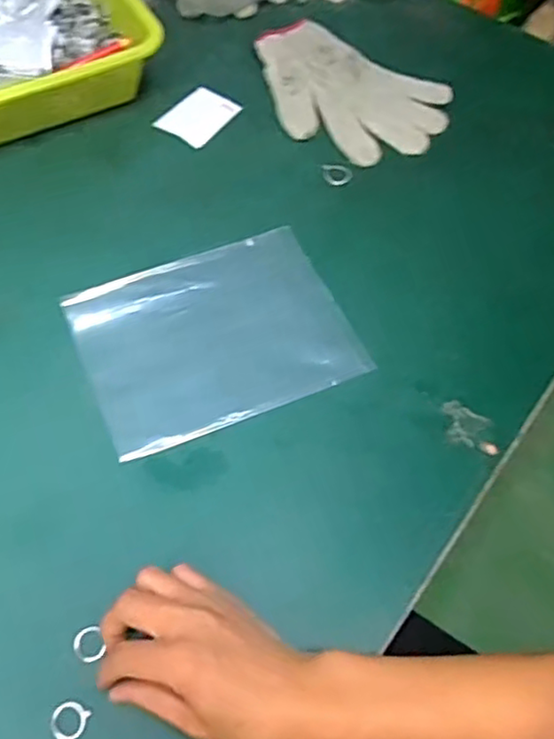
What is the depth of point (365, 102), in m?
0.637
